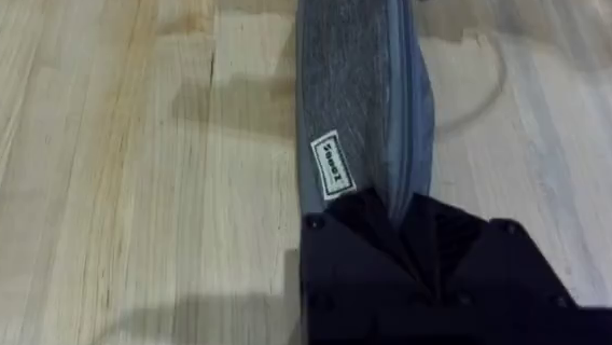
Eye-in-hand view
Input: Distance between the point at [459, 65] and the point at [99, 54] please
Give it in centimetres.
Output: I'd say 27.9 cm.
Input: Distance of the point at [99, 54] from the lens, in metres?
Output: It's about 0.298 m away.
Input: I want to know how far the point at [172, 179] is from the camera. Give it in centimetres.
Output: I'd say 26.3 cm.
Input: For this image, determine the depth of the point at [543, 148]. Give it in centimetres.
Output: That's 28.3 cm.
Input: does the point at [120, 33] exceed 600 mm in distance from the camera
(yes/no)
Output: no
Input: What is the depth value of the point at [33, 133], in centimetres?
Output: Estimated at 27.1 cm.
